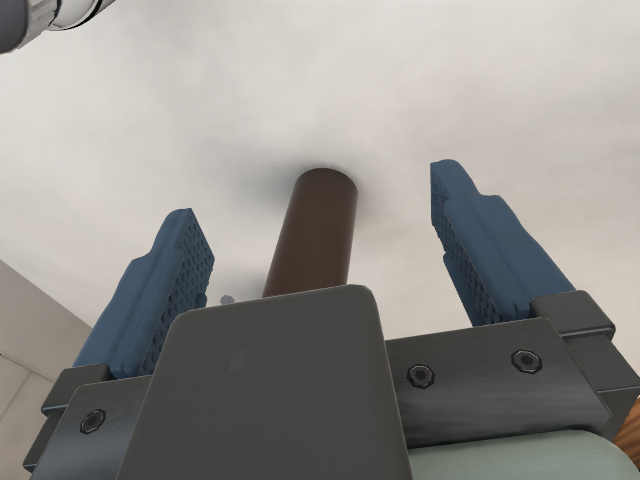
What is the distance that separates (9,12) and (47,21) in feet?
0.04

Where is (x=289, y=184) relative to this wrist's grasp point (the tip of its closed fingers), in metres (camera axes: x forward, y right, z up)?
(0.173, -0.024, 0.037)

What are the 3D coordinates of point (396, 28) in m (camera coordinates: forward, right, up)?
(0.222, 0.044, 0.123)

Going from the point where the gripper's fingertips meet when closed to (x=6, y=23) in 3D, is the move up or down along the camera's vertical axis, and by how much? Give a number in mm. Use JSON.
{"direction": "up", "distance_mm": 56}

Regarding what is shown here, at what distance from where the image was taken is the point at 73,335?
0.96 metres

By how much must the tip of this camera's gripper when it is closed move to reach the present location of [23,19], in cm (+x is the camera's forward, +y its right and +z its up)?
(-4.2, -8.8, 5.6)

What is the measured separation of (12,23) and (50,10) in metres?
0.01

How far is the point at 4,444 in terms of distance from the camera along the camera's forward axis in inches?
31.13

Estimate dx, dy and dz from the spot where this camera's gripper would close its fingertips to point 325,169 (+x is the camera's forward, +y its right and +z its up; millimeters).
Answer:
(147, 7, 46)

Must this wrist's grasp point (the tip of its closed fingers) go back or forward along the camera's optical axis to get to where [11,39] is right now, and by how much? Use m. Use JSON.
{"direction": "back", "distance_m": 0.036}

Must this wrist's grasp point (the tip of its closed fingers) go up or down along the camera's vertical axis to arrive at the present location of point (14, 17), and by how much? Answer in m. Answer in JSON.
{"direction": "up", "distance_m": 0.057}

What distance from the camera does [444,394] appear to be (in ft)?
0.21

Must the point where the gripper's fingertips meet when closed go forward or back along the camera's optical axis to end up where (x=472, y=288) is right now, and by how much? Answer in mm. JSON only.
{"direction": "back", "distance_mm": 42}

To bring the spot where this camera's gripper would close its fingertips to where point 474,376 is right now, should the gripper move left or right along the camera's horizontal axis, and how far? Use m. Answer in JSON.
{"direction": "right", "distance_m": 0.028}

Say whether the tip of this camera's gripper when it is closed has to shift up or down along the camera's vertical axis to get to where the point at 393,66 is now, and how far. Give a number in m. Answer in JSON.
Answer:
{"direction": "up", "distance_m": 0.098}

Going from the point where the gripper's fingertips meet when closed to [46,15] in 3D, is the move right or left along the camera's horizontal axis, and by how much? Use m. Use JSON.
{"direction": "left", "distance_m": 0.087}

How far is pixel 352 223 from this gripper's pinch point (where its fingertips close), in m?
0.14

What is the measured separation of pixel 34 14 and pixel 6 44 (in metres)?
0.02

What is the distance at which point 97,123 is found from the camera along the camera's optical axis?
312mm

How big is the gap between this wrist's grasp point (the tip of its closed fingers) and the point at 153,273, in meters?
0.07
